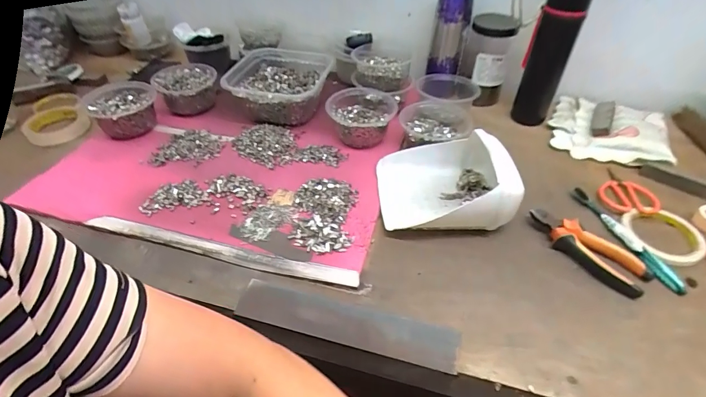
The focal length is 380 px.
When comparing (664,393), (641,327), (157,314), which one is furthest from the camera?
(641,327)

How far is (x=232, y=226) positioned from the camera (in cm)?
51.9

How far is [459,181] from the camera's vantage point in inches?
22.74

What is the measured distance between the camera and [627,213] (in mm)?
547

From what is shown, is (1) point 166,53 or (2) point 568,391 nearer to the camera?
(2) point 568,391

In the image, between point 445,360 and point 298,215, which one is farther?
point 298,215

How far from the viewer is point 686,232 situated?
1.716ft

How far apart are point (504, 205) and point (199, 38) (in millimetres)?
754

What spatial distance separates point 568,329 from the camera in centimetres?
42.1

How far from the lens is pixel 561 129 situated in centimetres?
68.6

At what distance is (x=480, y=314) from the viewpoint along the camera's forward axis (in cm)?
44.1

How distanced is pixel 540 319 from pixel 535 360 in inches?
1.98

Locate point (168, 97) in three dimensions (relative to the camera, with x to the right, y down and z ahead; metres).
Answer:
(-0.331, -0.181, 0.688)

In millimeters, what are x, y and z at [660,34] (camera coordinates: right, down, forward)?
(573, -306, 715)

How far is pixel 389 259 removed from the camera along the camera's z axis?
50.0cm

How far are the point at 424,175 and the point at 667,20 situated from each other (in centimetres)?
55.7

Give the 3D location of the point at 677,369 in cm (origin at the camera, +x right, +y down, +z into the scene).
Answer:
(33.5, 17.6, 39.6)

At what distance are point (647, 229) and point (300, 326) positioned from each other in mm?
485

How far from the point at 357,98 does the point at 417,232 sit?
301mm

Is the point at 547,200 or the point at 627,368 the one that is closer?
the point at 627,368

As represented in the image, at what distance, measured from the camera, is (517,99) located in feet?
2.38

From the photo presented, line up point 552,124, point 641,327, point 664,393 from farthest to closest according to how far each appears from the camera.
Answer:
point 552,124 > point 641,327 > point 664,393

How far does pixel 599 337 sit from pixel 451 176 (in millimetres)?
275
